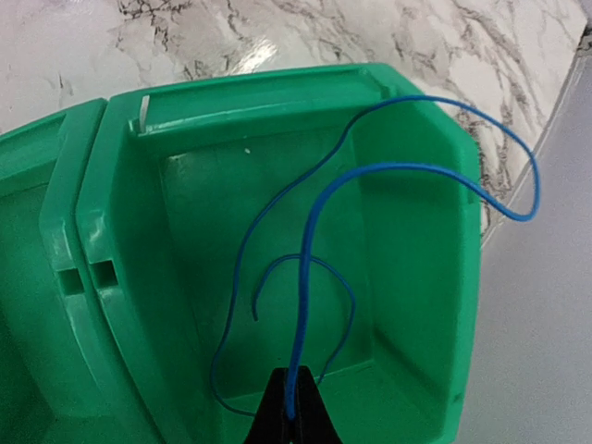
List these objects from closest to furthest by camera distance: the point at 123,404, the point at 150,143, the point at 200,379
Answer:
1. the point at 123,404
2. the point at 150,143
3. the point at 200,379

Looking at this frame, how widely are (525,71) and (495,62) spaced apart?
0.040m

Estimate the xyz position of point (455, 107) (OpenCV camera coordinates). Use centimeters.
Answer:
(10.5, -7.0, 17.4)

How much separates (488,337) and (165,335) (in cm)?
21.9

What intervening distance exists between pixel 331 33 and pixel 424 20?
67mm

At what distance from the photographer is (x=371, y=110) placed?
0.396 ft

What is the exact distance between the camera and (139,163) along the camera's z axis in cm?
10.8

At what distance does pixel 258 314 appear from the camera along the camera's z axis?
6.50 inches

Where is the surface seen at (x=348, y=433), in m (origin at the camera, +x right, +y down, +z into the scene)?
(0.029, 0.105, 0.131)

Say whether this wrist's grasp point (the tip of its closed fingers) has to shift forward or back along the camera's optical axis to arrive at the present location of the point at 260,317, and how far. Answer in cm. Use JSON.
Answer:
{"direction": "forward", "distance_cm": 7.2}

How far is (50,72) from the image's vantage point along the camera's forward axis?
120 mm

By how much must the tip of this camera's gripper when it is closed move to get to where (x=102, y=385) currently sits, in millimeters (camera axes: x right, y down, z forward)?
(-56, -3, -20)

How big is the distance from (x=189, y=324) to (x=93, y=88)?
12.6 cm

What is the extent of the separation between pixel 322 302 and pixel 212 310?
2.35 inches

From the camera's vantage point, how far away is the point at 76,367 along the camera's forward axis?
14.6 centimetres

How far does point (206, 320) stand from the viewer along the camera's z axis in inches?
6.28

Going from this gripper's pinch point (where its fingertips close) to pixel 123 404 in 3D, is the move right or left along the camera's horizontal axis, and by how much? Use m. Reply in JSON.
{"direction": "left", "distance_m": 0.052}

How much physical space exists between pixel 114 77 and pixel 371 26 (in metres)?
0.140

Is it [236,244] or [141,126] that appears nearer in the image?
[141,126]

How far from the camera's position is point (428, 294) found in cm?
12.0

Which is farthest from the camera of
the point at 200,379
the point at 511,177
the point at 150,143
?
the point at 511,177

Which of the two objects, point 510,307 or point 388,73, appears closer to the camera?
point 388,73

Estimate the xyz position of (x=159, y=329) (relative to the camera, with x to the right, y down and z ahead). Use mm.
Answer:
(-42, 36, 95)

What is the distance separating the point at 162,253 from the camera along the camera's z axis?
122 millimetres

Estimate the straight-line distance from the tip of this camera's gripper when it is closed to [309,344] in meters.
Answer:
0.084

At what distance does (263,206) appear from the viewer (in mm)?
156

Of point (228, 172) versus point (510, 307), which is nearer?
point (228, 172)
